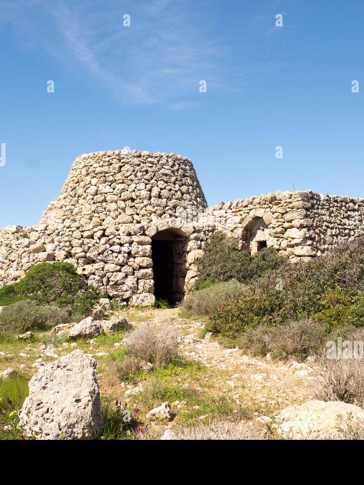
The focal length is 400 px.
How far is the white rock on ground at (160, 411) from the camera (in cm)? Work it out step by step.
Opposite edges: (146, 415), (174, 414)
Actual size ≈ 32.1 cm
Apparent size = √((174 - 146)² + (415 - 414)²) = 28 px
Distance = focal length × actual size / apparent size = 400 × 32.1 / 28 = 458.6 cm
